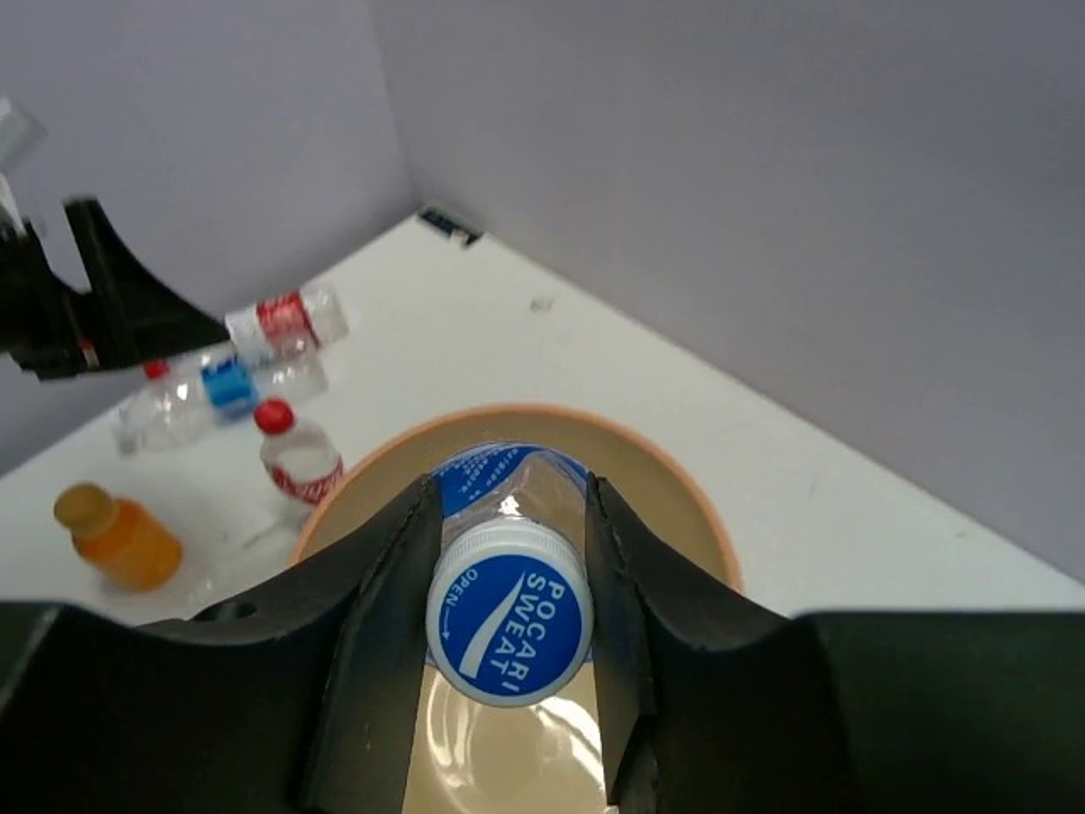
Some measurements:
For my lab report, what is the width of the blue tag seen at x=511, y=611? A rough figure will do. 1 inch
Roughly how far is the red label seen at x=280, y=314 from the beige bin seen at x=484, y=758 in the actual scene? A rough figure will do. 21 inches
Work out how long the orange bottle seen at x=119, y=538 is. A rough figure will do. 5 inches
Distance of the beige bin seen at x=484, y=758 from the lens? A rough figure will do. 18 inches
What is the distance between the blue tag seen at x=511, y=611 and the orange bottle seen at x=119, y=538, measured point to point? A rough figure will do. 23 inches
